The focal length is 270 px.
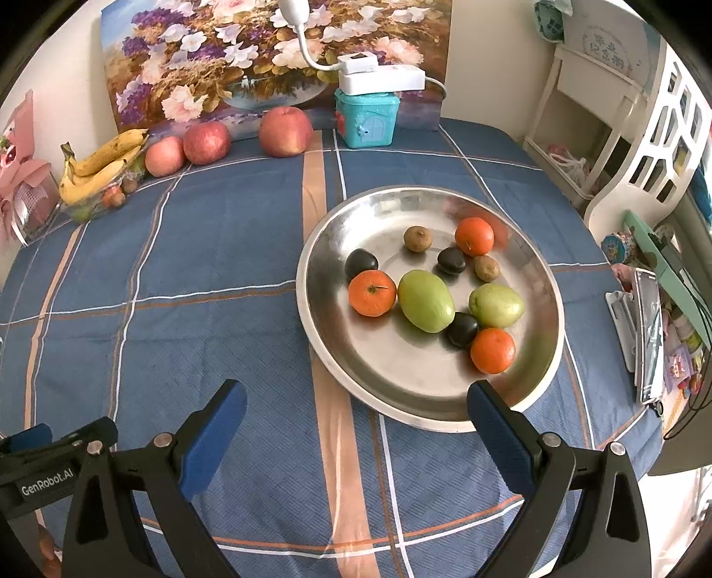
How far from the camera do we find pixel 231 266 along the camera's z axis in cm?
23.4

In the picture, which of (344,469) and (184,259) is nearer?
(344,469)

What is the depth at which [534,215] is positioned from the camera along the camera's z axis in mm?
297

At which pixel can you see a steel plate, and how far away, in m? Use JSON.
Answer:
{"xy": [356, 213], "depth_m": 0.240}

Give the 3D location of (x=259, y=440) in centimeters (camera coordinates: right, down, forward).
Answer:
(-6.6, 9.4, 16.5)

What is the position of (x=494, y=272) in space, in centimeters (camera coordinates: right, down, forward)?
(12.6, -3.0, 22.4)

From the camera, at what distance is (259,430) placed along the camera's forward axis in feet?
0.553

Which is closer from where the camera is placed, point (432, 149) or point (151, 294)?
point (151, 294)

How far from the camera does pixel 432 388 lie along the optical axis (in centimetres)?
18.8

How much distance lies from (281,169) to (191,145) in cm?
15.6

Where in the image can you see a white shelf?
(623,133)

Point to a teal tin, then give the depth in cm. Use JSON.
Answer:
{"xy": [366, 118], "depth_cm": 30.1}

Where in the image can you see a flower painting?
[266,58]

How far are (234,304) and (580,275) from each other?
386mm

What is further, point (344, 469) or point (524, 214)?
point (524, 214)

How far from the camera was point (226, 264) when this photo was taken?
9.26 inches

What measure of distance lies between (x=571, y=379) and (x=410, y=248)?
20.1 centimetres

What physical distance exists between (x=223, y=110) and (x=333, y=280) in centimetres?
35.8

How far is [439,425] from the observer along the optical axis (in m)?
0.146

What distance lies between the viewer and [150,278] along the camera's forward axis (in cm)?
22.5

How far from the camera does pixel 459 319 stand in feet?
0.642
